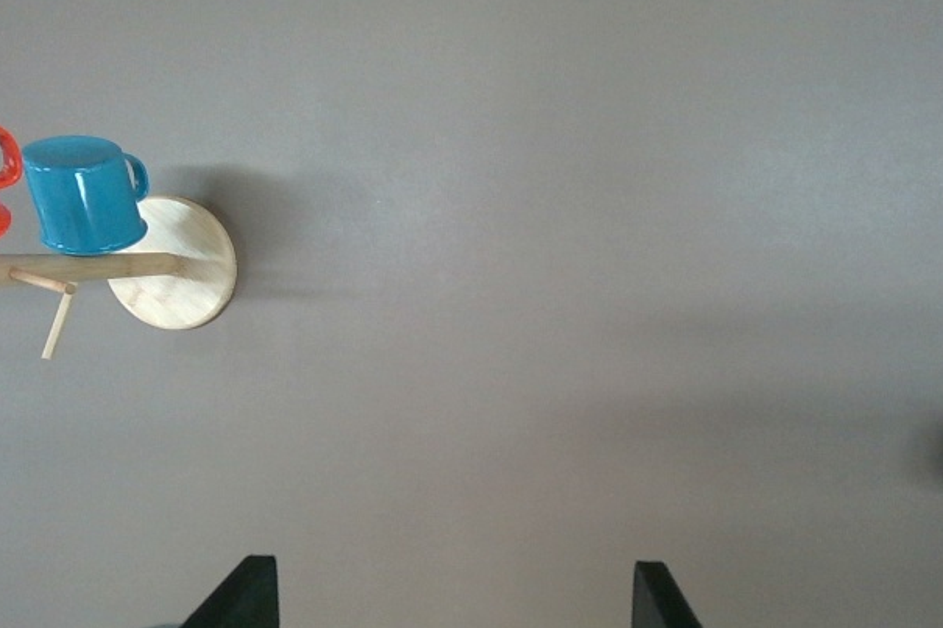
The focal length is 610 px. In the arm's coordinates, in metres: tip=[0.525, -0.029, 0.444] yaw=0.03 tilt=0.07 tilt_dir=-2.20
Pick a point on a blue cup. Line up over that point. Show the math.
Blue cup: pixel (86, 184)
Where the gripper would land: (503, 363)
Offset right in the image ≈ -0.301 m
Offset up in the image ≈ 0.161 m
Image right, in the arm's axes = (cos(yaw), sin(yaw)) = (cos(0.03), sin(0.03)) = (1.000, 0.030)
Image up, in the arm's axes = (-sin(yaw), cos(yaw)) = (-0.030, 1.000)
Move = offset right × image right + offset up × image up = -0.301 × (1.000, 0.030) + 0.161 × (-0.030, 1.000) = (-0.306, 0.152) m
Target = tip + move = (0.525, -0.029) + (-0.306, 0.152) = (0.219, 0.123) m
Distance to move = √((-0.306)² + 0.152²) = 0.342 m
Lined up before moving (within 0.02 m)? 0.342 ≥ 0.02, so no
